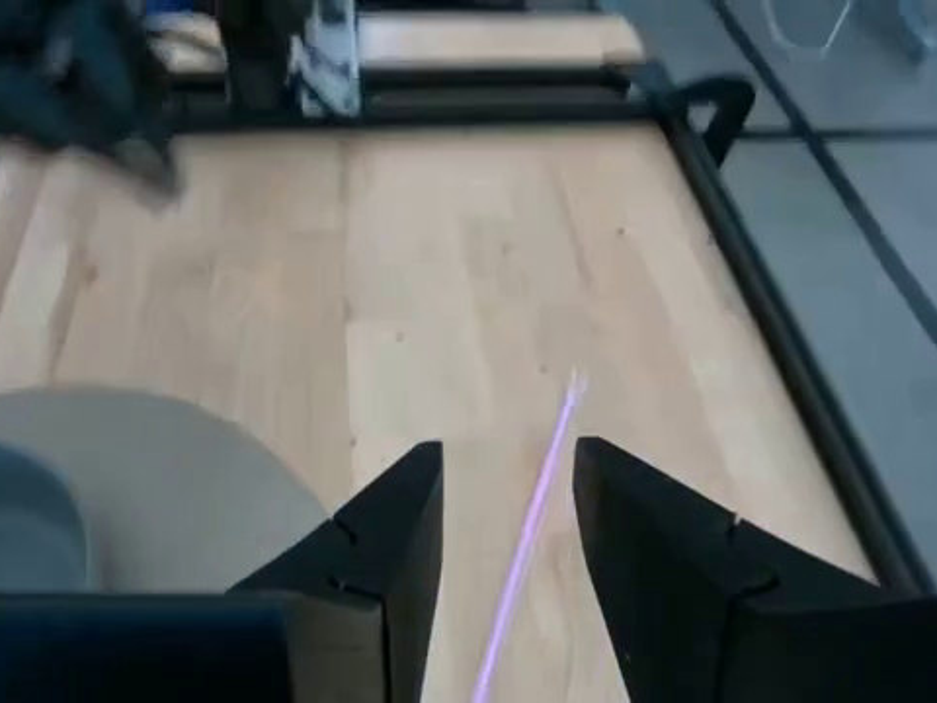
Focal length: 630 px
The straw at (x=535, y=512) lies roughly 291 millimeters from the fingertips.
